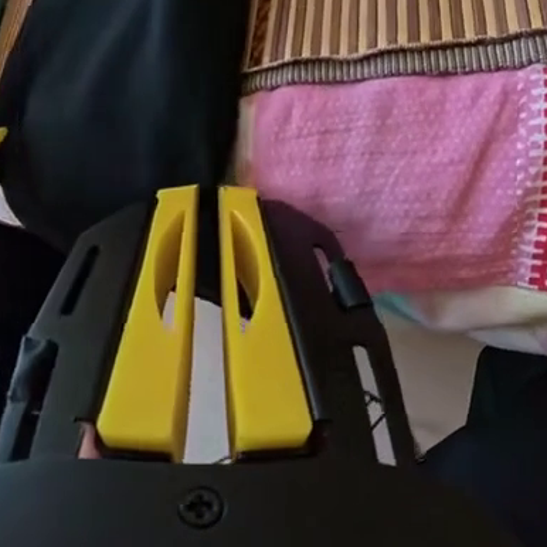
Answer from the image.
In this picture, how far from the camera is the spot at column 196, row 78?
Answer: 14.9 centimetres
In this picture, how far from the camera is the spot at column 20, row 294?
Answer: 36.7 centimetres
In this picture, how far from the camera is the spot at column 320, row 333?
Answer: 8.1 centimetres
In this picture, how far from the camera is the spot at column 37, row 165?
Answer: 24.0 centimetres
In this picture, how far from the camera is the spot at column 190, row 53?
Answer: 14.7 centimetres
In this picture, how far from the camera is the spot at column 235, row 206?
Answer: 10.9 centimetres
